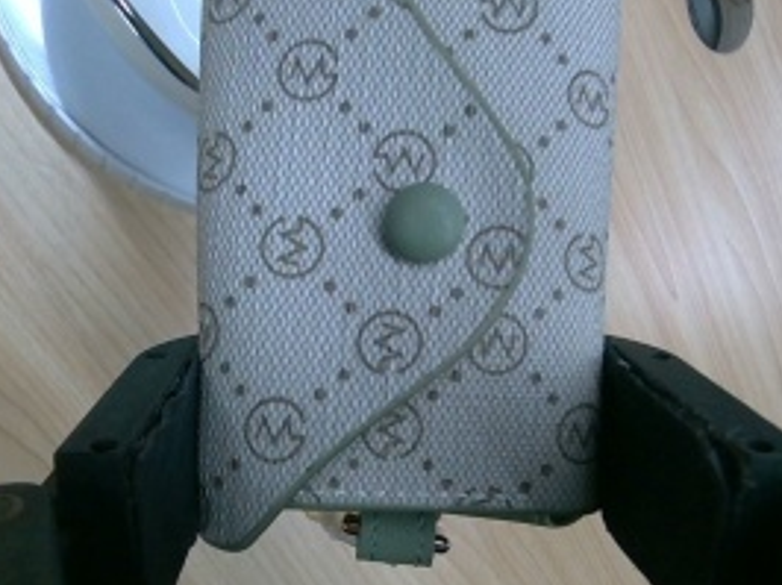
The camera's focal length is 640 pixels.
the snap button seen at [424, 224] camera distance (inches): 3
